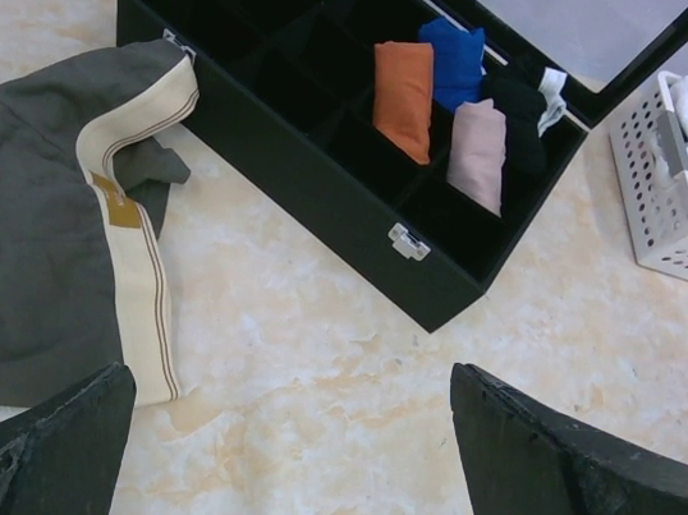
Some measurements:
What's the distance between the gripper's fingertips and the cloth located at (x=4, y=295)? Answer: 215 mm.
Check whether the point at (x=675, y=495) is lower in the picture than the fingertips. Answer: Yes.
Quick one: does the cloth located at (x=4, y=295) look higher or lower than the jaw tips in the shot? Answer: Higher.
